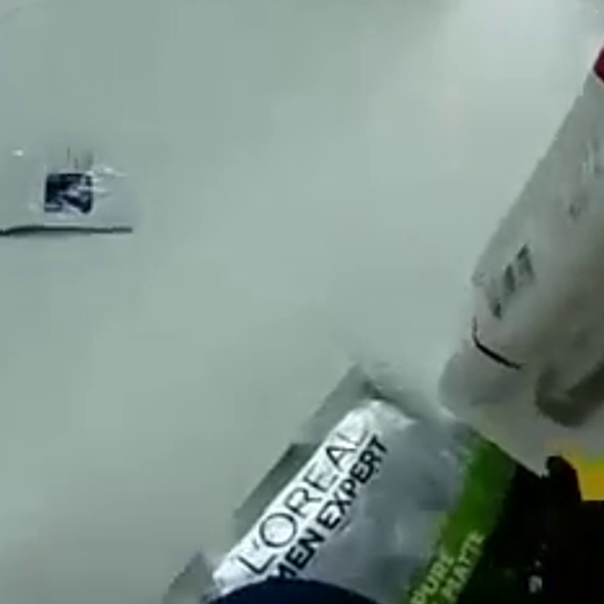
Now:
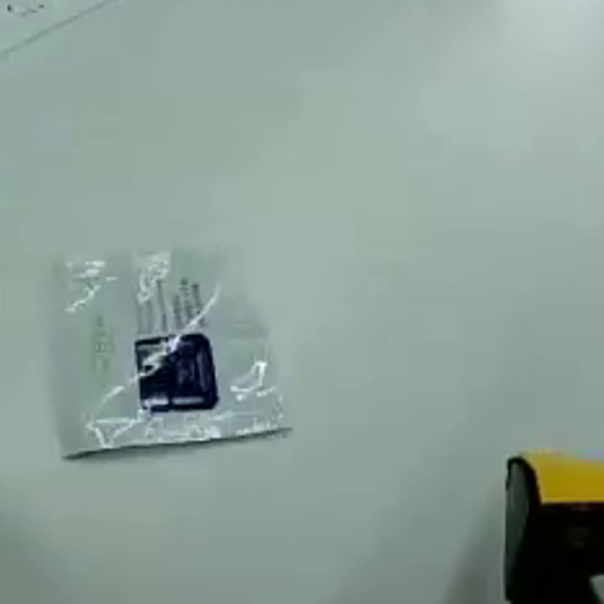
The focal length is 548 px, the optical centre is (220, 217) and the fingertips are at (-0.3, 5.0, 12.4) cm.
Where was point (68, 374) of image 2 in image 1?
[2, 196]
